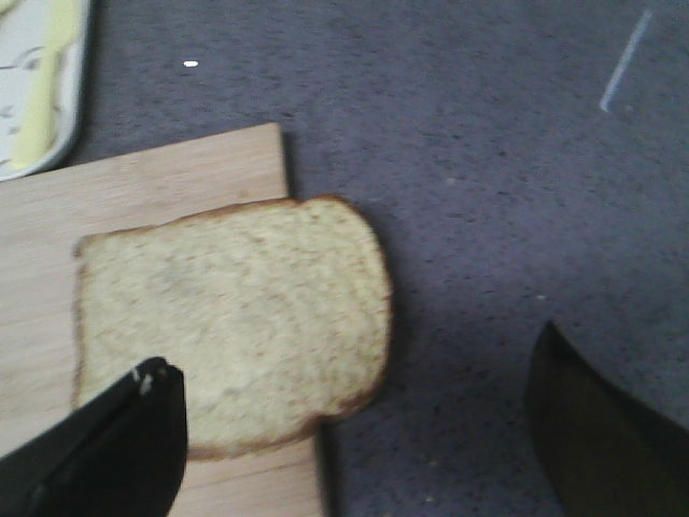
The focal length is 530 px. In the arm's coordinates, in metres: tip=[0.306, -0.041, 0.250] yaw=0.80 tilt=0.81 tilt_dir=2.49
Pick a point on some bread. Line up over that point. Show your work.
Bread: pixel (262, 298)
Where the gripper would land: (392, 446)
Offset right in the picture ≈ -0.056 m
Offset up in the picture ≈ 0.063 m
Picture right, in the arm's axes = (cos(yaw), sin(yaw)) = (cos(0.80), sin(0.80)) = (0.697, 0.717)
Picture up, in the arm's axes = (-sin(yaw), cos(yaw)) = (-0.717, 0.697)
Move = offset right × picture right + offset up × picture up = -0.056 × (0.697, 0.717) + 0.063 × (-0.717, 0.697) = (-0.084, 0.004) m
Goal = tip + move = (0.306, -0.041) + (-0.084, 0.004) = (0.222, -0.037) m
Length of the move = √((-0.084)² + 0.004²) = 0.084 m
Lined up before the move (within 0.02 m)? 0.084 ≥ 0.02, so no
